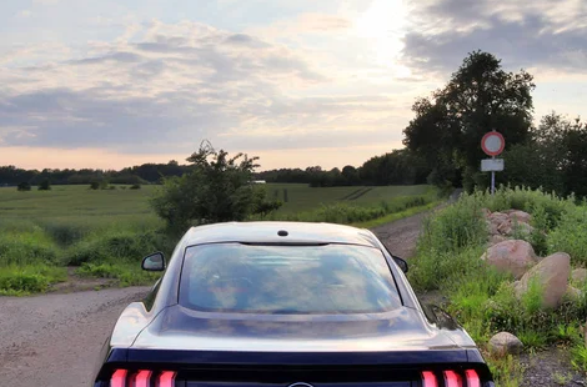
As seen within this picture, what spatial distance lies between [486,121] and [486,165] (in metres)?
43.3

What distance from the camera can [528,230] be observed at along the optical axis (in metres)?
12.2

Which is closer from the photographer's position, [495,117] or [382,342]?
[382,342]

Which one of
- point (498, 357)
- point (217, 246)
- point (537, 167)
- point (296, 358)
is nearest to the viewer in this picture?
point (296, 358)

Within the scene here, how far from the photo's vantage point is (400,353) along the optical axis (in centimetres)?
273

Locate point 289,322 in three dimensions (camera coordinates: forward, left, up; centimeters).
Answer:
(302, 2, -59)

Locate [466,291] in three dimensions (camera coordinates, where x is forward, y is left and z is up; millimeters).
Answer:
(8137, -2101, -1192)

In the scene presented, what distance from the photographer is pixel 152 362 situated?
8.66ft

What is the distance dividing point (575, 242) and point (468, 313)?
3.50 m

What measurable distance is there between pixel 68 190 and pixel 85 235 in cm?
1485

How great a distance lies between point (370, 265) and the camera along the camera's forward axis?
392 centimetres

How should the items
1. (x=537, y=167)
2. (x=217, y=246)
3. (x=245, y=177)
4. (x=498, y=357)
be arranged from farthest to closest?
(x=537, y=167) → (x=245, y=177) → (x=498, y=357) → (x=217, y=246)

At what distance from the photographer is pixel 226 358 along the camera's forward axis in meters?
2.60

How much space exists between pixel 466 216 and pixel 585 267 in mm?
3211

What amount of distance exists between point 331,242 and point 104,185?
3069cm

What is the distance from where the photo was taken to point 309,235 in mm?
4283

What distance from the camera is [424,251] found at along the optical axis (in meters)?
11.6

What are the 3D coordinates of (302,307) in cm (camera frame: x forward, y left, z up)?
(331, -5, -57)

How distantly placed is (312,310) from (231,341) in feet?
2.12

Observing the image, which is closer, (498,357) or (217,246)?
(217,246)

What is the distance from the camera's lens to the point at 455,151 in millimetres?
59222

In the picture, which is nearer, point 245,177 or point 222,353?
point 222,353

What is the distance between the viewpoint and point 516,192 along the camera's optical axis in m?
16.6
